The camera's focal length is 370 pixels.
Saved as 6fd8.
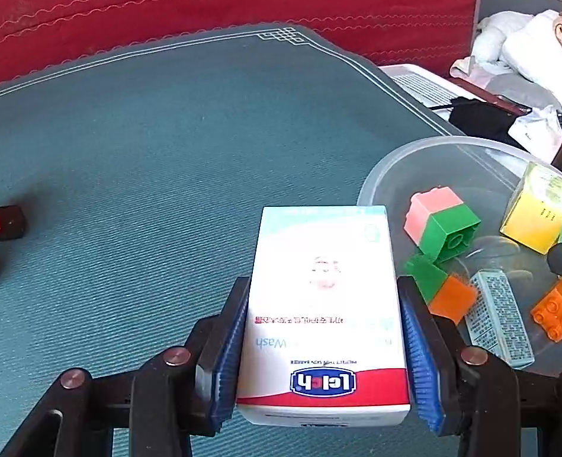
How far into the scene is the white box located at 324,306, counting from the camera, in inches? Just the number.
4
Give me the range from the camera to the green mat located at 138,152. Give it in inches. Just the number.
12
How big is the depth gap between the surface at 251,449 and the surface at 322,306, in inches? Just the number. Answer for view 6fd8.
2
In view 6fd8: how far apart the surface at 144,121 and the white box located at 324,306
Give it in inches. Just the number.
12
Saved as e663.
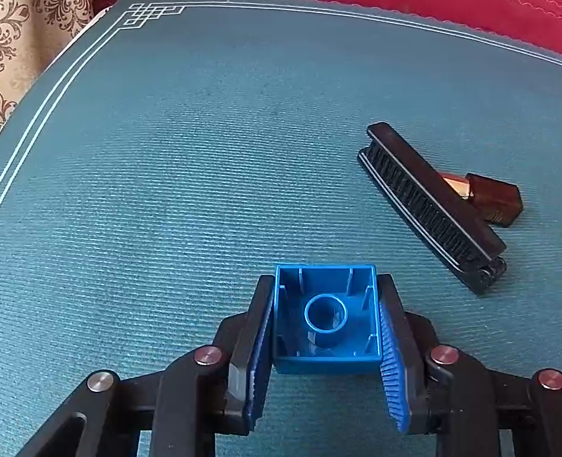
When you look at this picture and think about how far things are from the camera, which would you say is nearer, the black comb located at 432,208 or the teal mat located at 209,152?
black comb
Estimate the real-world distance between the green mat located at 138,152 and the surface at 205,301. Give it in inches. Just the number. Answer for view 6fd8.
6
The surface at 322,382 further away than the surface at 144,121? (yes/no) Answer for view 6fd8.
no
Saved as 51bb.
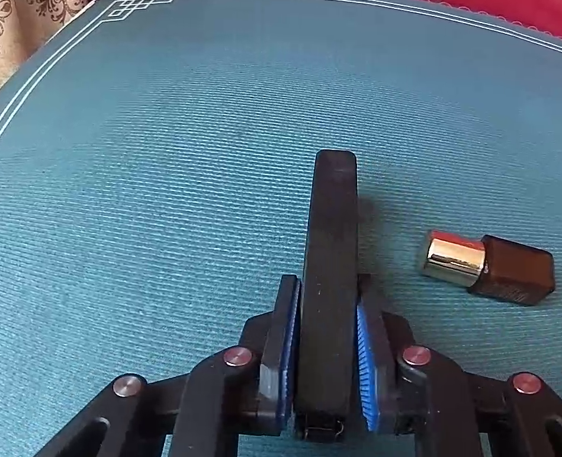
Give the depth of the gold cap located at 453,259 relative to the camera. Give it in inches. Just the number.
5
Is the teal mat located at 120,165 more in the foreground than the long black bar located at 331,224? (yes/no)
no
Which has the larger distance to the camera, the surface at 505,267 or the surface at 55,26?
surface at 55,26
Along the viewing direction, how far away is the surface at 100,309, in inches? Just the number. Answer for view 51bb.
5
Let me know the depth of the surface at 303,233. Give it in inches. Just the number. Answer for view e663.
7
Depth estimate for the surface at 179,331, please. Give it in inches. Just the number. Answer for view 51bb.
5
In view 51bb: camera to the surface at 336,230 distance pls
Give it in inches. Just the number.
5
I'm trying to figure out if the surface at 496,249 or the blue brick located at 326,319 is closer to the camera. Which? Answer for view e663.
blue brick located at 326,319
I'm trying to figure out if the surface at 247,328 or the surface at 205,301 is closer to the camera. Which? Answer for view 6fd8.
surface at 247,328
